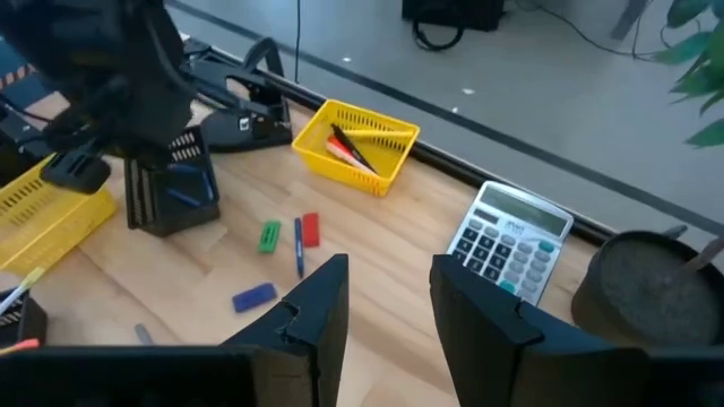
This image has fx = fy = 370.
- Which half, bottom or top, does the grey calculator occupy after the frame is given a three-quarter turn anticlockwise?
- bottom
- Which side of the grey calculator do I nudge, right or left, so it ends up farther from the middle of the image?
- left
